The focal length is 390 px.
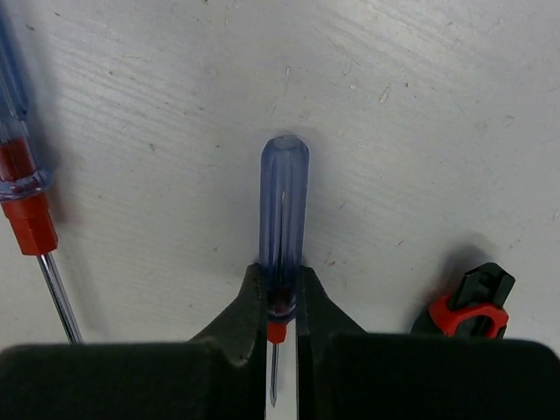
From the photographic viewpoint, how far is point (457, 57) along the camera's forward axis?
0.369ft

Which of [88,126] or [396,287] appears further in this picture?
[396,287]

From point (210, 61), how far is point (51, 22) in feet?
0.143

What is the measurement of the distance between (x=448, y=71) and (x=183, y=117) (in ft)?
0.265

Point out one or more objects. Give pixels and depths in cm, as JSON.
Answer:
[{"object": "blue-and-red screwdriver", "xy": [283, 201], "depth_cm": 12.5}]

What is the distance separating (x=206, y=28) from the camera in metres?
0.108

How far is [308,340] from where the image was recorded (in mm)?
78

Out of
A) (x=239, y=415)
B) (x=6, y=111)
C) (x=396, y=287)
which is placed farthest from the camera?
(x=396, y=287)

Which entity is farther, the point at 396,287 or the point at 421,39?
the point at 396,287

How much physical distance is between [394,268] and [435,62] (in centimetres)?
7.6

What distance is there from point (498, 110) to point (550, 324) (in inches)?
4.22

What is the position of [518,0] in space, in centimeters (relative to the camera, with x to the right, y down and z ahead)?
(6.6, -5.8, 10.5)

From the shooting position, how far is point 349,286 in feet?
0.506

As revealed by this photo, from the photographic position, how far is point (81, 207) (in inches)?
5.30

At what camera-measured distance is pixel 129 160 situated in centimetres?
12.6

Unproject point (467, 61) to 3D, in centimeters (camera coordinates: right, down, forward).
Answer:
(5.5, -4.4, 11.3)

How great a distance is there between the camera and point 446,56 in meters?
0.112

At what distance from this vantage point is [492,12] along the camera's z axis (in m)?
0.107
